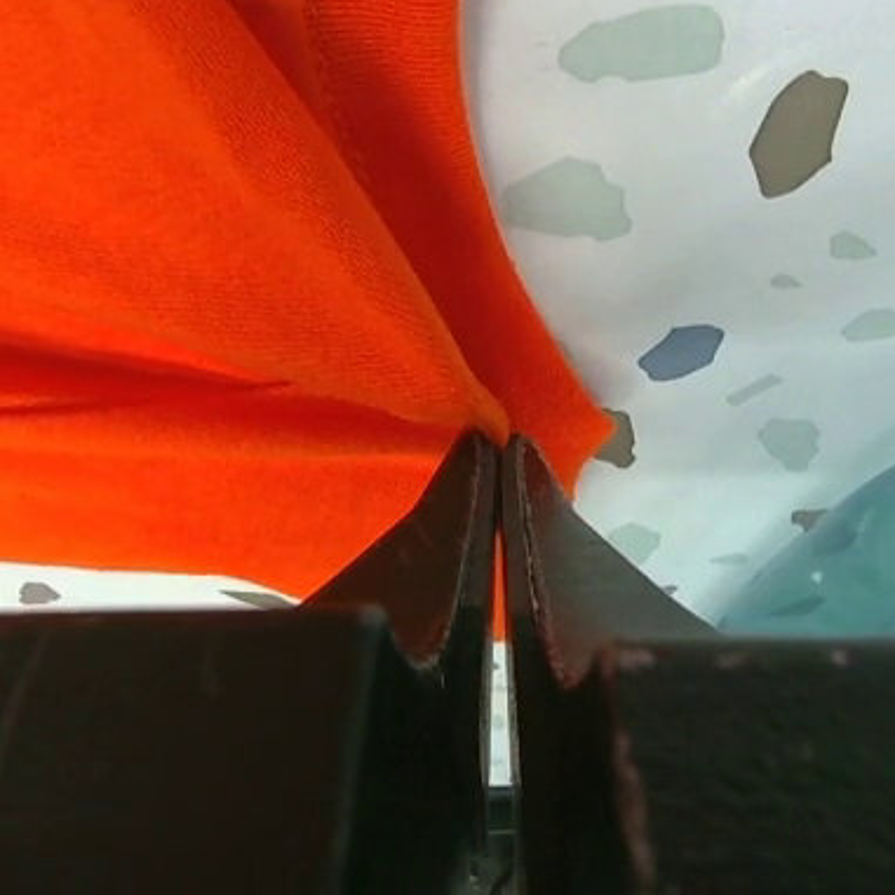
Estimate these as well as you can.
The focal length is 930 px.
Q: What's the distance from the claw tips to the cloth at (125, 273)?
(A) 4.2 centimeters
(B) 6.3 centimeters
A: B
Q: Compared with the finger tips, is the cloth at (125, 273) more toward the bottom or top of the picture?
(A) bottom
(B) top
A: B
